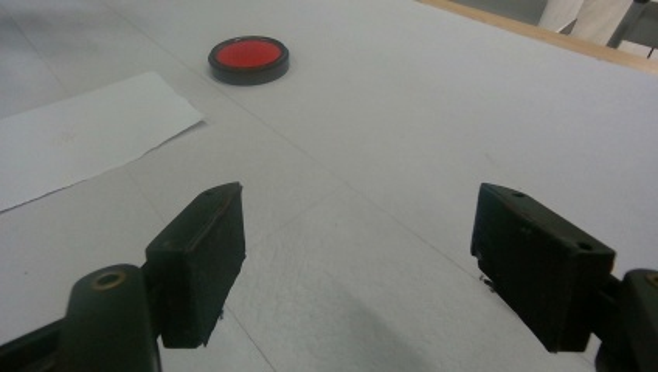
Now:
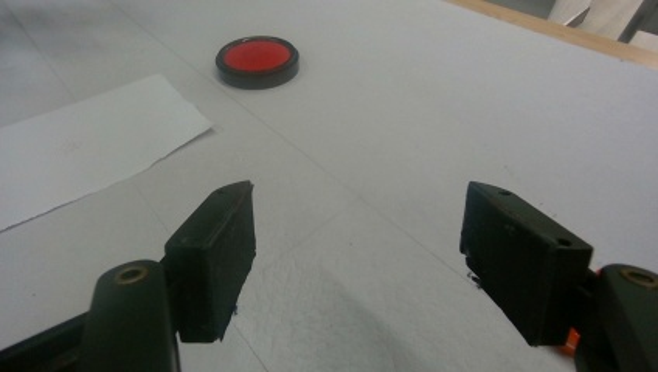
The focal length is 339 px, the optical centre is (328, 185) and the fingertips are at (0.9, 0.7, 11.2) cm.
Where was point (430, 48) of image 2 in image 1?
[419, 49]
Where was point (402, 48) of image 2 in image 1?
[392, 49]
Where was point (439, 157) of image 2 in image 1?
[430, 151]
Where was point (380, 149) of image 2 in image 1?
[370, 141]
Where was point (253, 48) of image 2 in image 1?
[245, 47]
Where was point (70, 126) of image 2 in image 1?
[65, 118]
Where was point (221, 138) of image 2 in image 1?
[212, 129]
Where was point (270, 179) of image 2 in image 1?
[260, 166]
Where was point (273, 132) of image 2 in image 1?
[264, 124]
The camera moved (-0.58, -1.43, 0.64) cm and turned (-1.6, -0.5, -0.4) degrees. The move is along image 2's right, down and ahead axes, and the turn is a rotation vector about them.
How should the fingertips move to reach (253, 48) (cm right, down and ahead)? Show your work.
In image 1: (245, 47)
Lens distortion: small, but there's too little parallax to triangulate reliably
Depth by eye ~ 29.2 cm
Right of the camera = (x - centre x) * depth / focal length = (253 - 328) * 29.2 / 339 = -6.5 cm
Down from the camera = (y - centre y) * depth / focal length = (48 - 185) * 29.2 / 339 = -11.8 cm
From the fingertips = (right, down, depth) - fingertips = (-6.5, -11.8, 29.2) - (0.9, 0.7, 11.2) = (-7.4, -12.5, 18.0) cm
Would the fingertips close on that exact spot? no
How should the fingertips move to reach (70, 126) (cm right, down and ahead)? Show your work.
In image 1: (65, 118)
Lens distortion: small
Without the rotation = (65, 118) rotated by (1.6, 0.5, 0.4) degrees = (69, 107)
Shift in y = 107 - 126 = -19 px
Pixels from centre = 107 - 185 = -78 px
Depth = (focal length * move down - pixels from centre * move ahead) / shift = (339 * (-1.43) - (-78) * 0.64) / (-19) = (-484.77 - (-49.92)) / (-19) = -434.85 / (-19) = 22.9 cm
Right of the camera ~ -17.6 cm
Down from the camera ~ -4.1 cm
From the fingertips = (right, down, depth) - fingertips = (-17.6, -4.1, 22.9) - (0.9, 0.7, 11.2) = (-18.5, -4.8, 11.7) cm
Would the fingertips close on that exact spot? no
